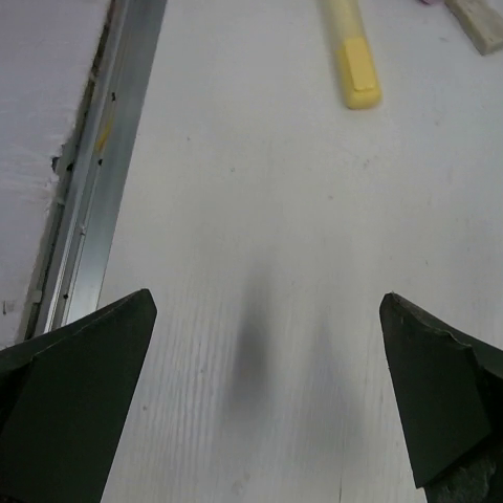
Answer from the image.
- Suppose the grey eraser gets flicked horizontally so it crosses the whole picture before leaving. Does it go left or right?
1. right
2. left
- 2.
- If grasping right here misses the grey eraser, was the gripper too far to the left or right in the camera view?
1. right
2. left
- 2.
